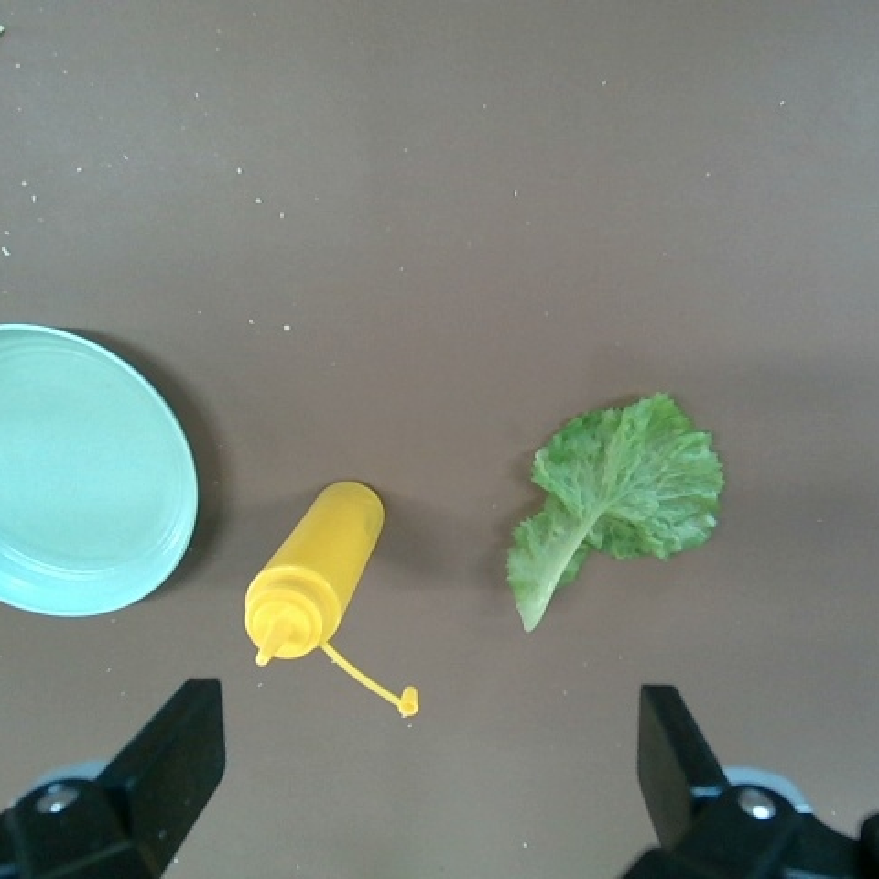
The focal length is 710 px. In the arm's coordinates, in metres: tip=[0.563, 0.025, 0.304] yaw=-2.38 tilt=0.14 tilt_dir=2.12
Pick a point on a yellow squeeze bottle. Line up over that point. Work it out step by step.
Yellow squeeze bottle: pixel (317, 590)
Spot straight below the gripper: (477, 415)
Error right in the picture ≈ -0.073 m
Error up in the picture ≈ -0.055 m
Picture right, in the arm's axes = (cos(yaw), sin(yaw)) = (cos(-2.38), sin(-2.38)) = (-0.724, -0.690)
Picture up, in the arm's axes = (-sin(yaw), cos(yaw)) = (0.690, -0.724)
Move = error right * picture right + error up * picture up = -0.073 * (-0.724, -0.690) + (-0.055) * (0.690, -0.724) = (0.015, 0.090) m
Target = tip + move = (0.563, 0.025) + (0.015, 0.090) = (0.578, 0.115) m
Length of the move = sqrt(0.015^2 + 0.090^2) = 0.091 m
Lined up to begin with (within 0.02 m)? 0.091 >= 0.02, so no
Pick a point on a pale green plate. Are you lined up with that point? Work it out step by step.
Pale green plate: pixel (41, 467)
Spot straight below the gripper: (477, 415)
Error right in the picture ≈ -0.294 m
Error up in the picture ≈ -0.033 m
Picture right, in the arm's axes = (cos(yaw), sin(yaw)) = (cos(-2.38), sin(-2.38)) = (-0.724, -0.690)
Picture up, in the arm's axes = (-sin(yaw), cos(yaw)) = (0.690, -0.724)
Move = error right * picture right + error up * picture up = -0.294 * (-0.724, -0.690) + (-0.033) * (0.690, -0.724) = (0.190, 0.227) m
Target = tip + move = (0.563, 0.025) + (0.190, 0.227) = (0.753, 0.252) m
Length of the move = sqrt(0.190^2 + 0.227^2) = 0.296 m
Lined up (within 0.02 m)? 0.296 >= 0.02, so no
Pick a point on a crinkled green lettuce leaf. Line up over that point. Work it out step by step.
Crinkled green lettuce leaf: pixel (623, 493)
Spot straight below the gripper: (477, 415)
Error right in the picture ≈ 0.093 m
Error up in the picture ≈ -0.047 m
Picture right, in the arm's axes = (cos(yaw), sin(yaw)) = (cos(-2.38), sin(-2.38)) = (-0.724, -0.690)
Picture up, in the arm's axes = (-sin(yaw), cos(yaw)) = (0.690, -0.724)
Move = error right * picture right + error up * picture up = 0.093 * (-0.724, -0.690) + (-0.047) * (0.690, -0.724) = (-0.100, -0.030) m
Target = tip + move = (0.563, 0.025) + (-0.100, -0.030) = (0.463, -0.005) m
Length of the move = sqrt((-0.100)^2 + (-0.030)^2) = 0.104 m
Lined up to begin with (within 0.02 m)? 0.104 >= 0.02, so no
